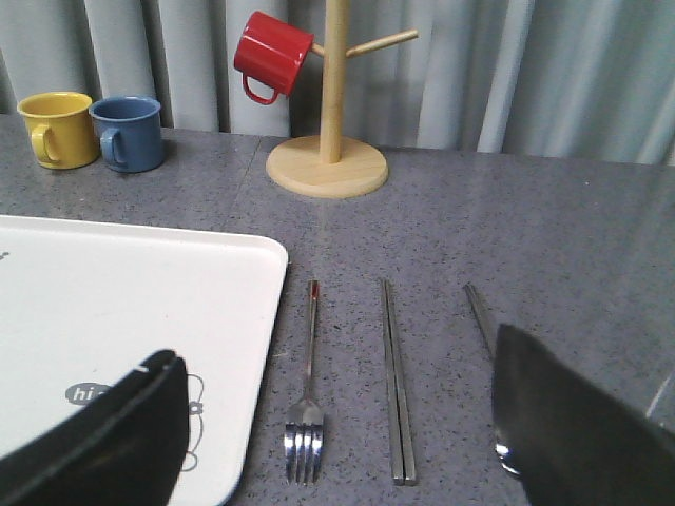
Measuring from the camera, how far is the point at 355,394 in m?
0.36

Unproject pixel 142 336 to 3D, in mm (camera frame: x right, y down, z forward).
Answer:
(-143, 72, 391)

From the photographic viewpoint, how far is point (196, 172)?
60.3 centimetres

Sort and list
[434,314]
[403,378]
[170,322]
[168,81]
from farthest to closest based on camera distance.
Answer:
[168,81] > [434,314] > [170,322] > [403,378]

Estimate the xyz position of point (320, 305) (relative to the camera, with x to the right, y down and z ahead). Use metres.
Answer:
(-0.012, 0.054, 0.435)

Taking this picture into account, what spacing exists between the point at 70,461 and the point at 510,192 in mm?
600

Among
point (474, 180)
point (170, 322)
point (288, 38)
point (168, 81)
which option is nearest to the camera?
point (170, 322)

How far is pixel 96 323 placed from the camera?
1.309 feet

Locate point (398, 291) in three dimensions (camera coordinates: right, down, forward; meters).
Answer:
(0.056, 0.044, 0.455)

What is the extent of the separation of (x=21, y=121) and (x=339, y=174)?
0.43 m

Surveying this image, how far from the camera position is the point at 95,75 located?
703 millimetres

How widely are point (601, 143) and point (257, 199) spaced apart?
1.546ft

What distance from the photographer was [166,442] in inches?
4.02

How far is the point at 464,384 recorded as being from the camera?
376mm

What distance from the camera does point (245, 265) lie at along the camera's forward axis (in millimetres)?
468

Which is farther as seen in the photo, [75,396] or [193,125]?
[193,125]

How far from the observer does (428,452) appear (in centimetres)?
33.0

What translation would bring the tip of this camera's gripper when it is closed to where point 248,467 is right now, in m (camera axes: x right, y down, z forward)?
(-0.055, 0.105, 0.198)

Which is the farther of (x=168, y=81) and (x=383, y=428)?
(x=168, y=81)

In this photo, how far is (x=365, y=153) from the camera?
2.102 feet

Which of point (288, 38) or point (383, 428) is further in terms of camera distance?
point (288, 38)

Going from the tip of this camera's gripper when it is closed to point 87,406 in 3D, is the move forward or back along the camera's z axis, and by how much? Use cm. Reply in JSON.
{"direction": "back", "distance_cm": 2.7}

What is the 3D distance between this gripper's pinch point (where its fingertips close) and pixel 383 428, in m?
0.24

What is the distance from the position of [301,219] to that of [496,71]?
31.5cm

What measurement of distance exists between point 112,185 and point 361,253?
0.29 m

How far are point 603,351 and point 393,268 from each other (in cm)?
18.2

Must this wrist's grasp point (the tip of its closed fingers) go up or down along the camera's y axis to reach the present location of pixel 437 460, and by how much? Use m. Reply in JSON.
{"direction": "down", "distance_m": 0.105}
